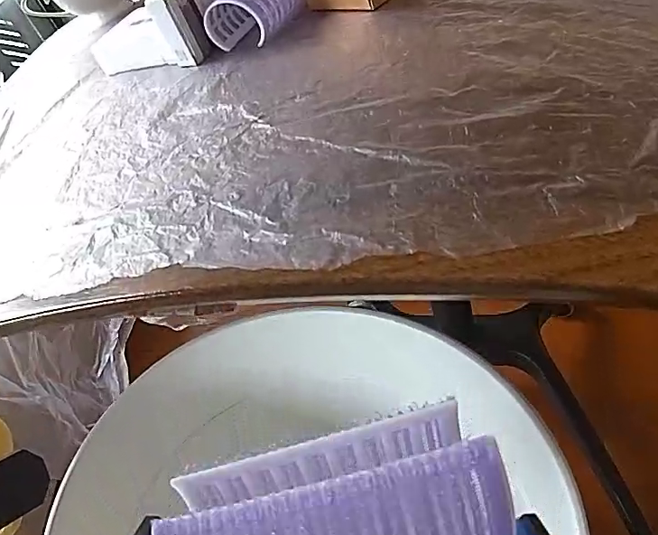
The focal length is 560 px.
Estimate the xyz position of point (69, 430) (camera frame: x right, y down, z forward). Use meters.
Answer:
(-0.284, 0.164, 0.537)

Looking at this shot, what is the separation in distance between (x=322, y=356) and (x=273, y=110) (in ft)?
0.44

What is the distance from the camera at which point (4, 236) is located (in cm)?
25.8

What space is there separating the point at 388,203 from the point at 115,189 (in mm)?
133

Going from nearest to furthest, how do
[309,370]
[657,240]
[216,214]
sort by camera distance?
1. [657,240]
2. [216,214]
3. [309,370]

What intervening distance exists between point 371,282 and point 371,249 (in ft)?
0.04

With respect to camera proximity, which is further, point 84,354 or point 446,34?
point 84,354

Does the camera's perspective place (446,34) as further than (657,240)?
Yes

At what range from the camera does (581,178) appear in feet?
0.53

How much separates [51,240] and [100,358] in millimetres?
516

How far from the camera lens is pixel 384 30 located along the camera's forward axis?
263mm

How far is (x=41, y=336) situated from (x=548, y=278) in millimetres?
600

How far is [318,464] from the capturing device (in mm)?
119

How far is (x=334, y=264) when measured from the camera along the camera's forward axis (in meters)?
0.17

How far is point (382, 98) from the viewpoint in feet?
0.72

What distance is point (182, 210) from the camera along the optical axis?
0.21 m

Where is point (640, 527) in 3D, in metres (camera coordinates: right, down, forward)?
(0.462, 0.358, 0.655)

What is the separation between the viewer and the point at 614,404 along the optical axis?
90.9 centimetres

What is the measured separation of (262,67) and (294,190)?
0.358ft

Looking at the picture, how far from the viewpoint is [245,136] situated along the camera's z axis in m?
0.23

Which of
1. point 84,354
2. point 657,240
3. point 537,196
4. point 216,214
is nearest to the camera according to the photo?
point 657,240

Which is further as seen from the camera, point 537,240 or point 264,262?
point 264,262

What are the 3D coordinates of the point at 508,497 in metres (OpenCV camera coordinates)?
(0.033, 0.041, 0.092)
